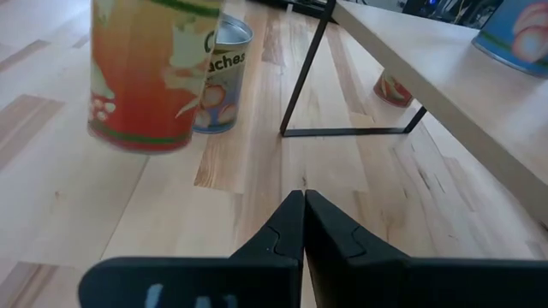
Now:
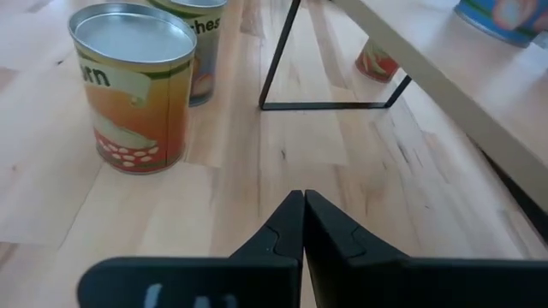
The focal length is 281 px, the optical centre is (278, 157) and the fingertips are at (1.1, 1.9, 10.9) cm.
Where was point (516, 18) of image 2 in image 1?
[537, 51]
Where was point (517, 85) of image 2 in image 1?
[539, 119]
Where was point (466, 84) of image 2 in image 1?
[481, 117]
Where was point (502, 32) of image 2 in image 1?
[522, 65]
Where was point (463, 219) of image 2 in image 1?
[490, 250]
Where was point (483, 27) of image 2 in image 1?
[503, 60]
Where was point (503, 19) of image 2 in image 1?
[524, 51]
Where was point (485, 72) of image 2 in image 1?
[504, 105]
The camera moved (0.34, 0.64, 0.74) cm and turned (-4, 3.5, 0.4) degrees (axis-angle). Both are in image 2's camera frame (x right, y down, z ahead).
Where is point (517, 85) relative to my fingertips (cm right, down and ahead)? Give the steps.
Match in image 1: (539, 119)
Lens distortion: small
Without the rotation = (539, 119) rotated by (4, -3.5, -0.4) degrees = (511, 100)
Parallax in y = 100 - 85 = 15 px
Pixels from centre = 100 - 157 = -57 px
Depth = (focal length * move down - pixels from centre * move ahead) / parallax = (281 * 0.64 - (-57) * 0.74) / 15 = (179.84 - (-42.18)) / 15 = 222.02 / 15 = 14.8 cm
Right of the camera: about 12.8 cm
Down from the camera: about -3.9 cm
From the fingertips = (right, down, depth) - fingertips = (12.8, -3.9, 14.8) - (1.1, 1.9, 10.9) = (11.7, -5.8, 3.9) cm
Between the fingers? no
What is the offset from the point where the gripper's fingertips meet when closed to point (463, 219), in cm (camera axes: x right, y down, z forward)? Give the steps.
Match in image 1: (490, 250)
Lens distortion: small
Without the rotation = (490, 250) rotated by (4, -3.5, -0.4) degrees = (461, 224)
Parallax in y = 224 - 219 = 5 px, too small to triangulate
Depth by eye: about 27.3 cm
Right of the camera: about 18.2 cm
Down from the camera: about 6.1 cm
From the fingertips = (right, down, depth) - fingertips = (18.2, 6.1, 27.3) - (1.1, 1.9, 10.9) = (17.1, 4.2, 16.4) cm
Between the fingers? no
